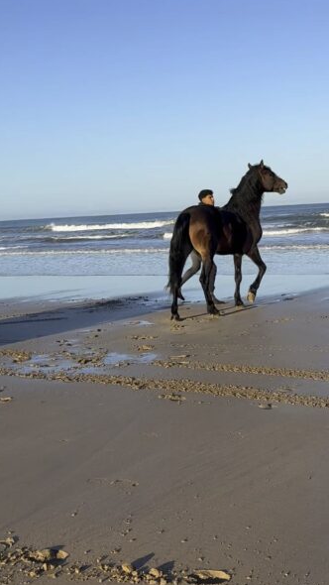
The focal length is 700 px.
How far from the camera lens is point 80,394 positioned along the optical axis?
5.66 meters

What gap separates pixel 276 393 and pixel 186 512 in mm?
2274

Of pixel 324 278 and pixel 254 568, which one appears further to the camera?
pixel 324 278

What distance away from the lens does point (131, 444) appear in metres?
4.31

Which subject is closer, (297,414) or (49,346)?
(297,414)

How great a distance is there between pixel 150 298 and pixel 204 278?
218 cm

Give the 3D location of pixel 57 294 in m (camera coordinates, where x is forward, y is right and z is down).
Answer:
(12.95, -1.94, 0.04)

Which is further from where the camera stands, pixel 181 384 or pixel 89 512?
pixel 181 384

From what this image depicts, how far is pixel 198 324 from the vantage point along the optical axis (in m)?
8.92

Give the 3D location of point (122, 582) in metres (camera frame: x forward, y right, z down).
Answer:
(2.66, -0.15, 1.05)

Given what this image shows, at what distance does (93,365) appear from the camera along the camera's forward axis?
22.1ft

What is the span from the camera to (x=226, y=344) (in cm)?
749

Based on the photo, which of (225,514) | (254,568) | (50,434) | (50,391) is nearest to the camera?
(254,568)

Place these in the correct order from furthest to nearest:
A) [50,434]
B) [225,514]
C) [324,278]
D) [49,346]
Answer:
[324,278], [49,346], [50,434], [225,514]

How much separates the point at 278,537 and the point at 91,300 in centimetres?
901

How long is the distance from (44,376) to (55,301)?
5597mm

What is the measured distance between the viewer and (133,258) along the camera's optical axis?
70.4ft

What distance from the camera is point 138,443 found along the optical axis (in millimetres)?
4325

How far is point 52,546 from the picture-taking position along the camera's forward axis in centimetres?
297

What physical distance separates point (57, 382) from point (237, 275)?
15.7 feet

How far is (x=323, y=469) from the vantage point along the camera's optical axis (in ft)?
12.2

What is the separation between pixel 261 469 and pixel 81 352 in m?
3.92

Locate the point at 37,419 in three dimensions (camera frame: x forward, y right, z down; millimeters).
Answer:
(4993, -880, 877)
